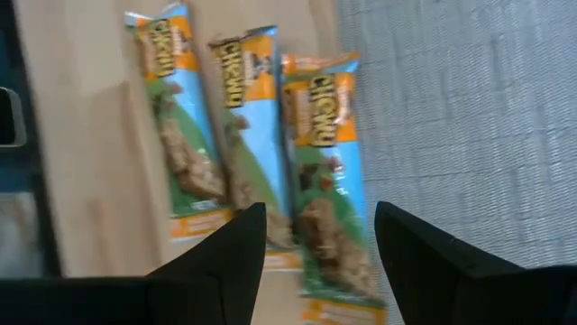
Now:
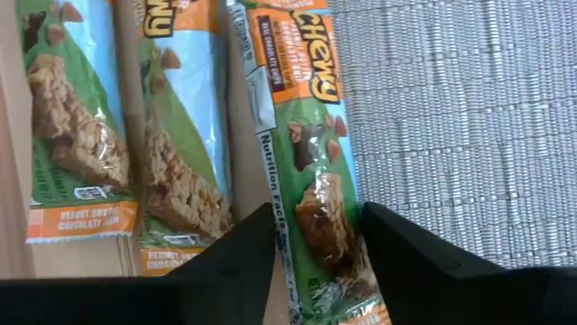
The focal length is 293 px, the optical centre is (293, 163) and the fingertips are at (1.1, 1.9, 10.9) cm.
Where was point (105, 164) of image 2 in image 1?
[210, 184]
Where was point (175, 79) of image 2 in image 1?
[246, 136]
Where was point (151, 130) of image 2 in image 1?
[233, 171]
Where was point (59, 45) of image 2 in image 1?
[174, 111]
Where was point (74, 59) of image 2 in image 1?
[183, 118]
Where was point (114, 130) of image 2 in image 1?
[212, 160]
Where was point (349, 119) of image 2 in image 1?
[370, 151]
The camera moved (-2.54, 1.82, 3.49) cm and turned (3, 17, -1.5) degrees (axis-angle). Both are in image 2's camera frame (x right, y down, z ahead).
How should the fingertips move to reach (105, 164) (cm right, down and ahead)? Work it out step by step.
Same point in image 1: (210, 184)
Lens distortion: small
Without the rotation = (210, 184) rotated by (-3, -17, 1.5) degrees = (102, 200)
Parallax in y = 200 − 164 = 36 px
Pixels from centre = 200 − 163 = 37 px
Depth = (focal length × move down − pixels from centre × move ahead) / parallax = (293 × 1.82 − 37 × 3.49) / 36 = (533.26 − 129.13) / 36 = 404.13 / 36 = 11.2 cm
Right of the camera = (x − centre x) × depth / focal length = (105 − 293) × 11.2 / 293 = -7.2 cm
Down from the camera = (y − centre y) × depth / focal length = (164 − 163) × 11.2 / 293 = 0.0 cm
Offset = (right, down, depth) − fingertips = (-7.2, 0.0, 11.2) − (1.1, 1.9, 10.9) = (-8.3, -1.9, 0.3) cm
Is that point where the fingertips would close? no
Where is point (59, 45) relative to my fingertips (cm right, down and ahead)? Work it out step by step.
Same point in image 1: (174, 111)
Lens distortion: small
Without the rotation = (174, 111) rotated by (-3, -17, 1.5) degrees = (58, 113)
Parallax in y = 113 − 45 = 68 px
Pixels from centre = 113 − 163 = -50 px
Depth = (focal length × move down − pixels from centre × move ahead) / parallax = (293 × 1.82 − (-50) × 3.49) / 68 = (533.26 − (-174.5)) / 68 = 707.76 / 68 = 10.4 cm
Right of the camera = (x − centre x) × depth / focal length = (59 − 293) × 10.4 / 293 = -8.3 cm
Down from the camera = (y − centre y) × depth / focal length = (45 − 163) × 10.4 / 293 = -4.2 cm
Offset = (right, down, depth) − fingertips = (-8.3, -4.2, 10.4) − (1.1, 1.9, 10.9) = (-9.4, -6.1, -0.5) cm
Is that point where the fingertips would close? no
